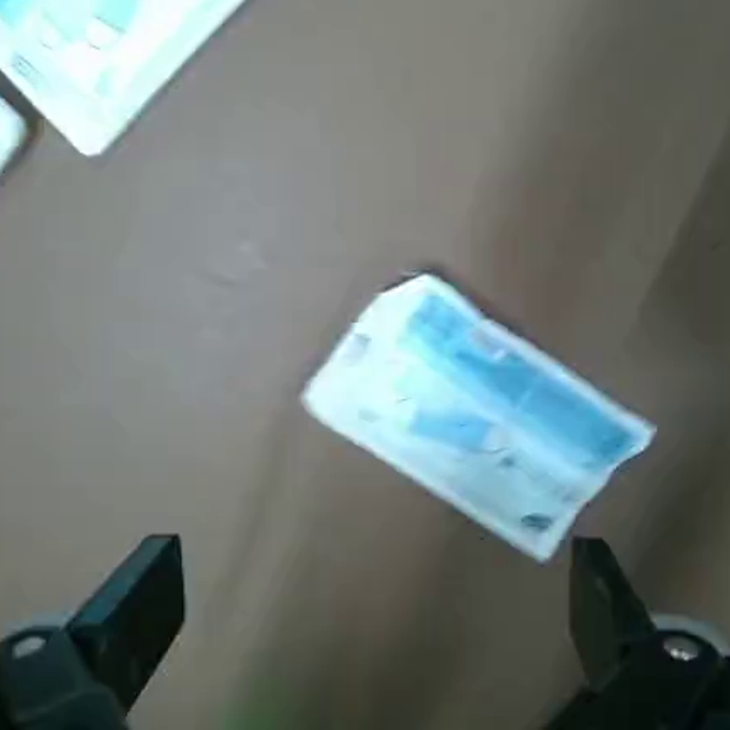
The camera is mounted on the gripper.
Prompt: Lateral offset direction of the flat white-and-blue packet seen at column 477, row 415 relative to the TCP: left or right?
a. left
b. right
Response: b

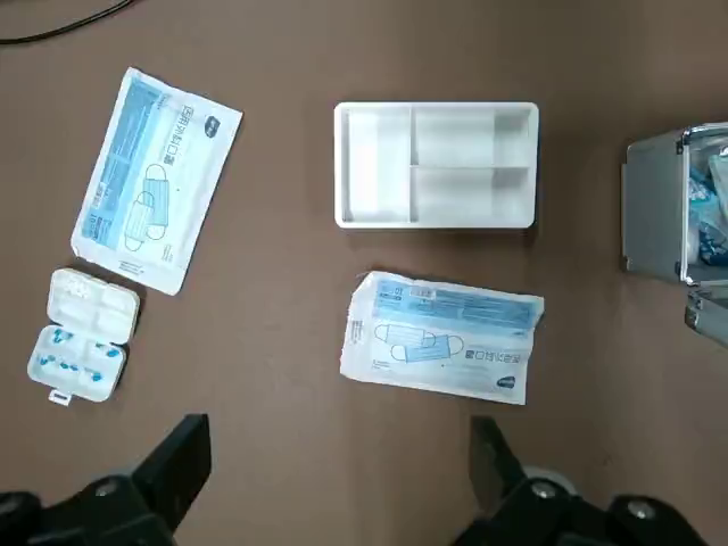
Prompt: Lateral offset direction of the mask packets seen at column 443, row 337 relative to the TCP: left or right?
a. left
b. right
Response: b

